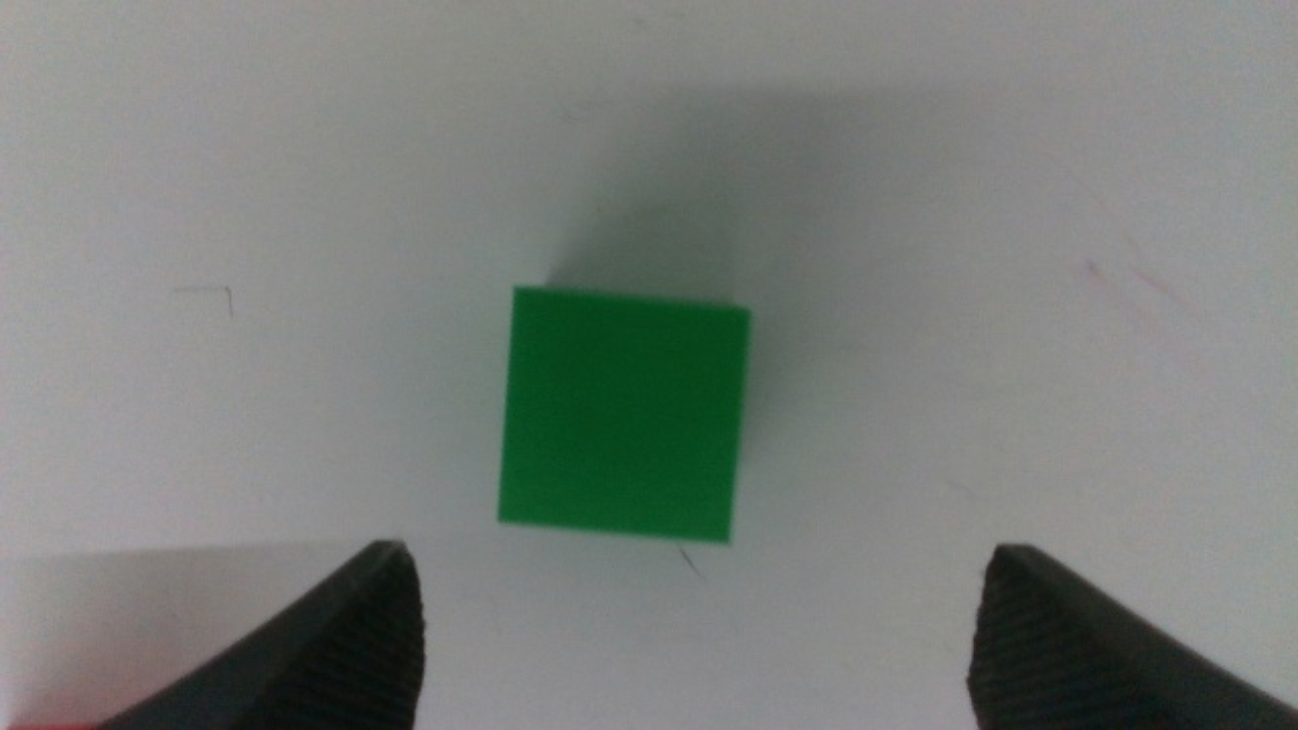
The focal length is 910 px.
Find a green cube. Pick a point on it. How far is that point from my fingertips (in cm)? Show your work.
Where the fingertips would meet: at (692, 617), depth ≈ 11.9 cm
Green cube: at (623, 404), depth ≈ 18.6 cm
Ahead = object depth - fingertip depth = 18.6 - 11.9 = 6.7 cm
Right of the fingertips ≈ -1.0 cm
Down from the fingertips ≈ -2.5 cm
Straight-line distance = √(ahead² + right² + down²) = √(6.7² + (-1.0)² + (-2.5)²) = 7.2 cm
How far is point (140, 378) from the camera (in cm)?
23.8
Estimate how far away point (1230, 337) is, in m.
0.235
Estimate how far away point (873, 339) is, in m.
0.236
